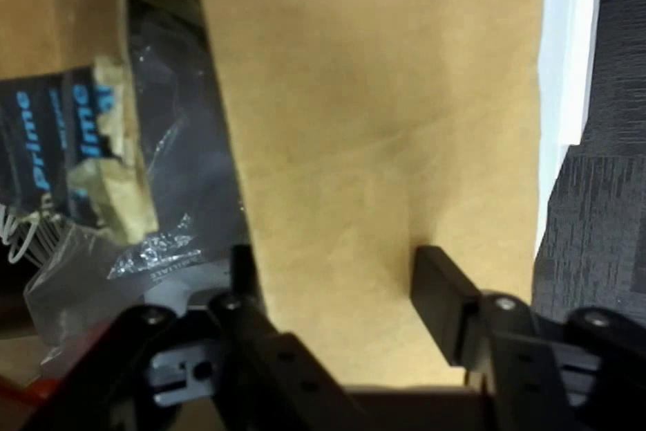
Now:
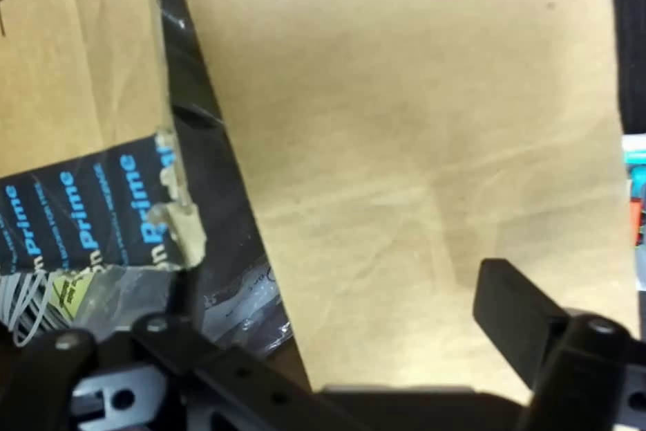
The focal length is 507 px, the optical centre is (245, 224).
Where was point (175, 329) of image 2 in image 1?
on the gripper
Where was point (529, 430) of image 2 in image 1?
on the gripper
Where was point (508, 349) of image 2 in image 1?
on the gripper
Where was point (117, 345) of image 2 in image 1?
on the gripper
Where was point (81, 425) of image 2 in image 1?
on the gripper
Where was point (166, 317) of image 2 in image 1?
on the gripper
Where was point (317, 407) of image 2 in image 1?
on the gripper
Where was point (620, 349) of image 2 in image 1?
on the gripper
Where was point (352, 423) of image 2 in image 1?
on the gripper
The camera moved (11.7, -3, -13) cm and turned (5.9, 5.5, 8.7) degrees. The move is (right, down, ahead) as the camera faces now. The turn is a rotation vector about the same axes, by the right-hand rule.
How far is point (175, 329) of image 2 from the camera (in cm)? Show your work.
In image 1: it moves with the camera, so can't triangulate
Estimated depth ≈ 11.3 cm
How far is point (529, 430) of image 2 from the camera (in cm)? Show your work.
In image 1: it moves with the camera, so can't triangulate
Estimated depth ≈ 7.5 cm
